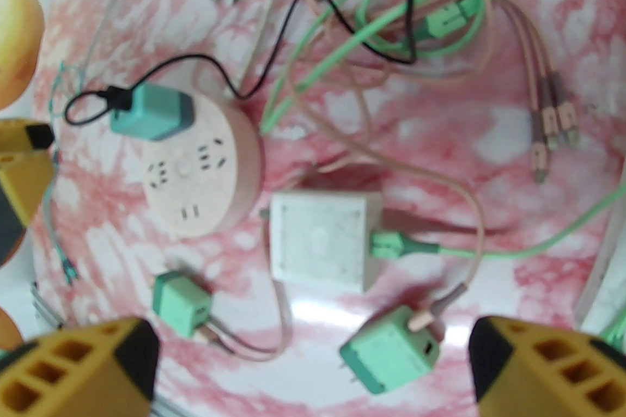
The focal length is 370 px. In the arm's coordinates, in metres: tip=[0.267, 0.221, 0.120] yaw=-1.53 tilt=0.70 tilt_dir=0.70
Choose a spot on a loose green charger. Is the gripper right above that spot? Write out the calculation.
Loose green charger: pixel (392, 356)
Going straight down, the gripper lands at: (416, 266)
Gap right in the image ≈ -0.005 m
Gap up in the image ≈ -0.047 m
Image right, in the arm's axes = (cos(yaw), sin(yaw)) = (cos(-1.53), sin(-1.53)) = (0.041, -0.999)
Image up, in the arm's axes = (-sin(yaw), cos(yaw)) = (0.999, 0.041)
Move = gap right × image right + gap up × image up = -0.005 × (0.041, -0.999) + (-0.047) × (0.999, 0.041) = (-0.047, 0.003) m
New position = tip + move = (0.267, 0.221) + (-0.047, 0.003) = (0.220, 0.224) m
Length of the move = √((-0.047)² + 0.003²) = 0.047 m
Lined up (within 0.02 m)? 0.047 ≥ 0.02, so no
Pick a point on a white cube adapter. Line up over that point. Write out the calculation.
White cube adapter: pixel (321, 241)
Going straight down, the gripper lands at: (416, 266)
Gap right in the image ≈ -0.044 m
Gap up in the image ≈ 0.017 m
Image right, in the arm's axes = (cos(yaw), sin(yaw)) = (cos(-1.53), sin(-1.53)) = (0.041, -0.999)
Image up, in the arm's axes = (-sin(yaw), cos(yaw)) = (0.999, 0.041)
Move = gap right × image right + gap up × image up = -0.044 × (0.041, -0.999) + 0.017 × (0.999, 0.041) = (0.015, 0.045) m
New position = tip + move = (0.267, 0.221) + (0.015, 0.045) = (0.282, 0.266) m
Length of the move = √(0.015² + 0.045²) = 0.047 m
Lined up before the move (within 0.02 m)? 0.047 ≥ 0.02, so no
